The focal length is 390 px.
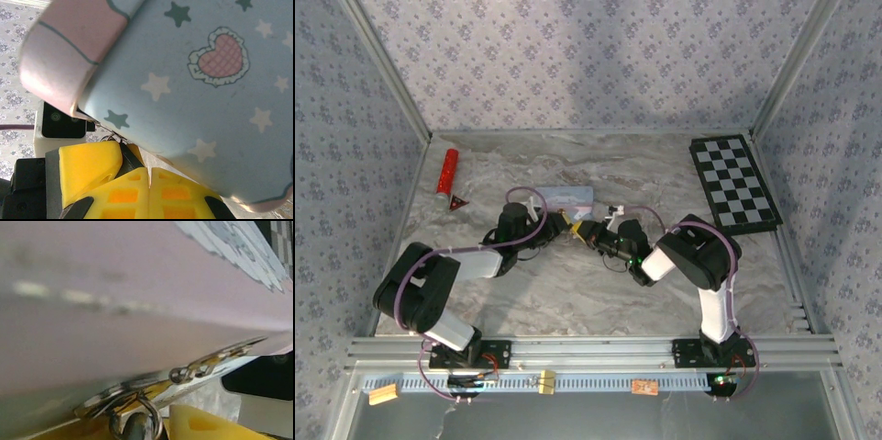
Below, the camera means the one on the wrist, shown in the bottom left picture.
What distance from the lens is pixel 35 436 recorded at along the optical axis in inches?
3.09

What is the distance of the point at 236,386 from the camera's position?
0.197 m

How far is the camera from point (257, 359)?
0.192 m

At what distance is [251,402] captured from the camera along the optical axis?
196mm

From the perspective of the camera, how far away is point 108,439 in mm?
77

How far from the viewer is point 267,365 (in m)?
0.188

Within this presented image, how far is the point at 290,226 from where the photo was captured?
2.076 ft

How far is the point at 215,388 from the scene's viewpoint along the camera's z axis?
0.411 m

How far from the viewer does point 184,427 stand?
82 mm
